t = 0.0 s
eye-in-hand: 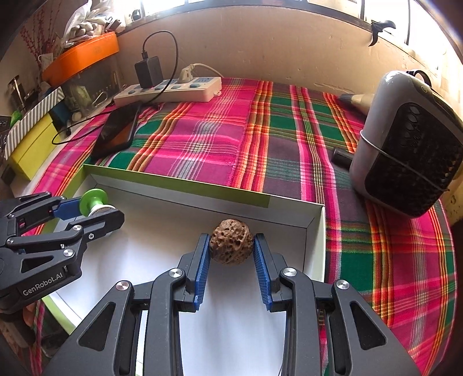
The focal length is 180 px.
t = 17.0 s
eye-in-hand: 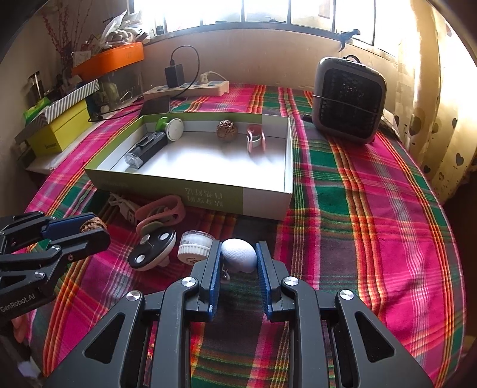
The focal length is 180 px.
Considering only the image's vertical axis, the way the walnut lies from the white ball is up.
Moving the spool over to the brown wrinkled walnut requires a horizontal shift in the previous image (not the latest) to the right.
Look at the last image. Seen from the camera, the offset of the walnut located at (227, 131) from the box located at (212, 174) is 1.5cm right, 6.1cm up and 2.5cm forward.
